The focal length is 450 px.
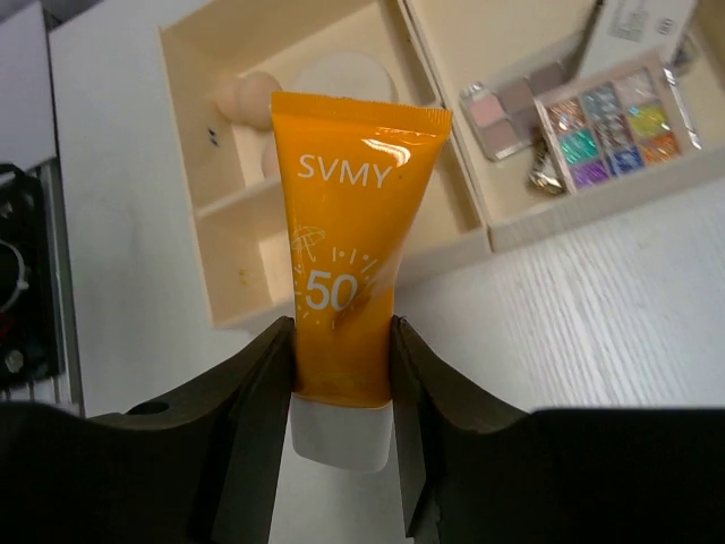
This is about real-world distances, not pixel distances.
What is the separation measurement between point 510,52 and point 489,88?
3.0cm

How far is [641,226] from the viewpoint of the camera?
0.859 ft

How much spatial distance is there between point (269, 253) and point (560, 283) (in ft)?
0.671

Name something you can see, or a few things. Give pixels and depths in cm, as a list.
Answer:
- multicolour palette [617, 125]: 24.6 cm
- wooden tray [186, 147]: 29.5 cm
- beige sponge [244, 96]: 32.8 cm
- orange tube [349, 249]: 11.8 cm

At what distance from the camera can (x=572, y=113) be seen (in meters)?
0.253

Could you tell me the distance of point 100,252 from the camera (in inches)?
15.64

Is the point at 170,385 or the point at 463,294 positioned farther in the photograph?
the point at 170,385

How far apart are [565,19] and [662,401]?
0.246 m

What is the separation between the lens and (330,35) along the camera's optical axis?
349 millimetres

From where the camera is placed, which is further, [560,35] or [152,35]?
[152,35]

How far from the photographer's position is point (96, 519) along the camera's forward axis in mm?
42

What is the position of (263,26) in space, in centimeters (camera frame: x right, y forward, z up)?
(-7.6, 33.4, 19.1)

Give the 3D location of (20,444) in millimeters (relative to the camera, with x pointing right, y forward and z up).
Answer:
(-25, 33, -12)

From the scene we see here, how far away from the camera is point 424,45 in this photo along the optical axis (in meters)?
0.245

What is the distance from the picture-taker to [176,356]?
0.354m

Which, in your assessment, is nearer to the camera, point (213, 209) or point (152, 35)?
point (213, 209)

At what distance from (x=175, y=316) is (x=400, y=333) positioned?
0.286m

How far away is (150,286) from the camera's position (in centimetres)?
37.3
